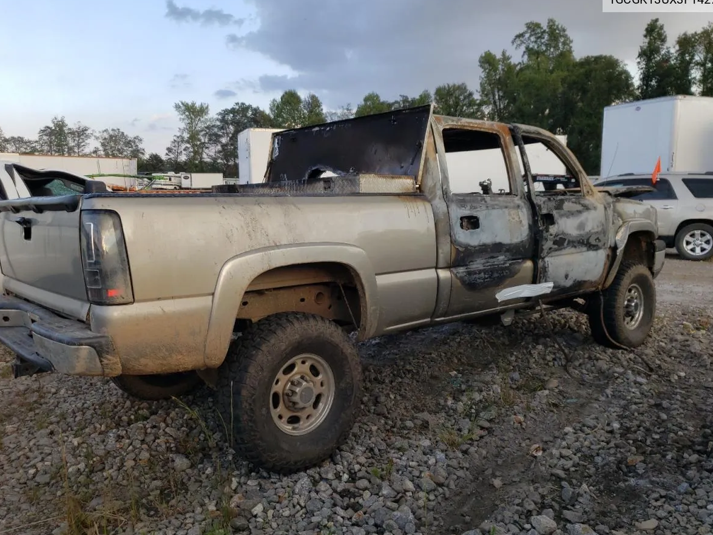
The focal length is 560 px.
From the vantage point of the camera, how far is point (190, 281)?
2.50 metres

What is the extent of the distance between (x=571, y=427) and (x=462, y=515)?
1225mm

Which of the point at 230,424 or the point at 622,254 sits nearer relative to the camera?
the point at 230,424

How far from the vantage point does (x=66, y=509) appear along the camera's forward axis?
2525 mm

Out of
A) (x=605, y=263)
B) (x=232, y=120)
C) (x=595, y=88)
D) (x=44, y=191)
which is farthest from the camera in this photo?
(x=232, y=120)

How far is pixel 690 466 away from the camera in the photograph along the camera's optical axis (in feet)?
9.86

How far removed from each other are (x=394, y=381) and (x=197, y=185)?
33.6m

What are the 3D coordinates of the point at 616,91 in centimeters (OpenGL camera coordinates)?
(1823, 1230, -3918)

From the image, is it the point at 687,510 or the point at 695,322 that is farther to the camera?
the point at 695,322

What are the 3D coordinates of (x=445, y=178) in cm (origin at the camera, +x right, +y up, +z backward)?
(57, 57, -358)

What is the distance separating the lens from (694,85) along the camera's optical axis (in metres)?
37.3

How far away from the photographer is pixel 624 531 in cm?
245

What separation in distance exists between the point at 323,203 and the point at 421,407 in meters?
1.67

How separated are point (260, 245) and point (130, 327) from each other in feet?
2.30

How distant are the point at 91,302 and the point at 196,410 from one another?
57.3 inches

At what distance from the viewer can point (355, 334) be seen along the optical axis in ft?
17.0

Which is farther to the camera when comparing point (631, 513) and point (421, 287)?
point (421, 287)

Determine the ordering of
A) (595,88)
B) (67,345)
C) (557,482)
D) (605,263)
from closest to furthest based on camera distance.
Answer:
(67,345) < (557,482) < (605,263) < (595,88)

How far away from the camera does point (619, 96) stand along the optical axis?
39.3 meters

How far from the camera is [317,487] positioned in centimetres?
282

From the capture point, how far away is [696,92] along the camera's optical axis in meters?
37.3

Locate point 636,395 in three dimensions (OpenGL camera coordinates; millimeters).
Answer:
(2000, -912, -3974)

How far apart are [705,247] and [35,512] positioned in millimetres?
12021
